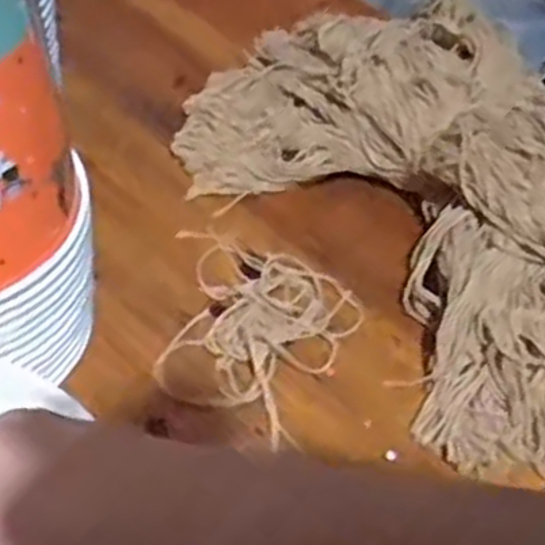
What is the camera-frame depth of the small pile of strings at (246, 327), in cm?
53.5
